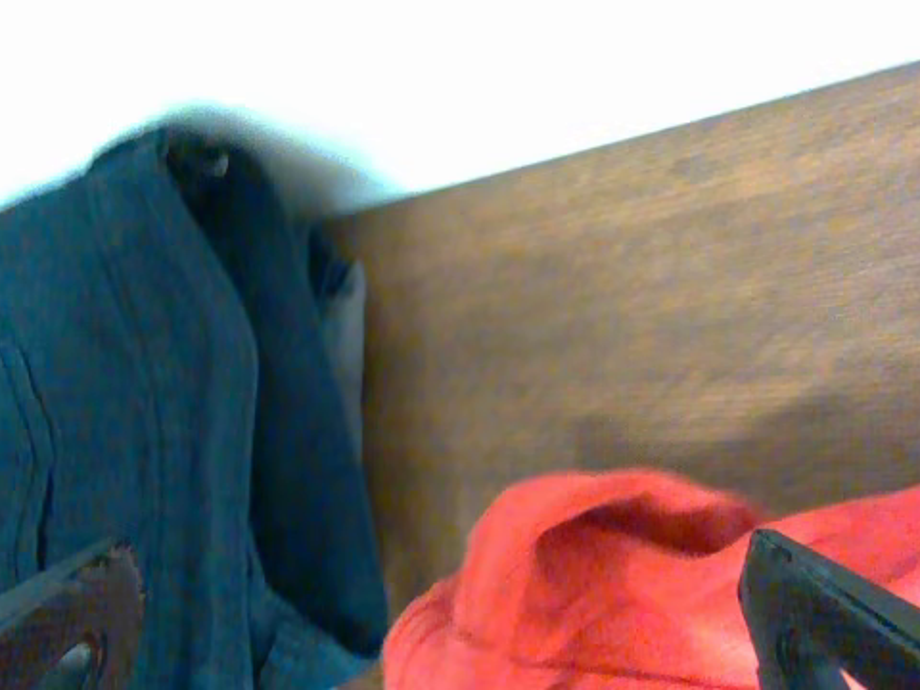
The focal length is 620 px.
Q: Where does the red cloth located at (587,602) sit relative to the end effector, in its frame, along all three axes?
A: 0.033 meters right, 0.042 meters down, 0.030 meters forward
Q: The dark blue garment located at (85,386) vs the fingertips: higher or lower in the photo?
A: higher
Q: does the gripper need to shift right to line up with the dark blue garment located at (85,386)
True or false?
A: false
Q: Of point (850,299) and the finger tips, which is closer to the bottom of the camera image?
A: the finger tips
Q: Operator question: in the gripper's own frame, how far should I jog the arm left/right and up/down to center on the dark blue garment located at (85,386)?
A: 0.119 meters left, 0.029 meters down
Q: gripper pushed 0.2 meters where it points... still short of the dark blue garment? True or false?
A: false
